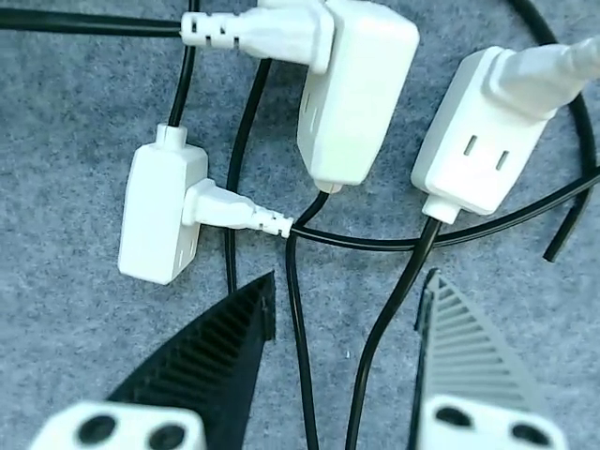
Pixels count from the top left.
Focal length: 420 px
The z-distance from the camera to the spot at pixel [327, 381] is 20 cm.
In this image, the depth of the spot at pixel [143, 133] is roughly 17 cm.
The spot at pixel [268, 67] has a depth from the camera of 15 cm.
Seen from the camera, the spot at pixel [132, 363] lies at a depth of 20 cm.
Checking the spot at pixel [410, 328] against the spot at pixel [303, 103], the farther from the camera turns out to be the spot at pixel [410, 328].
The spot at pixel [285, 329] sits 19 cm from the camera.
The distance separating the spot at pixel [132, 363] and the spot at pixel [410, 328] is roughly 13 cm.
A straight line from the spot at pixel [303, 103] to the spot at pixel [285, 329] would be 10 cm long.
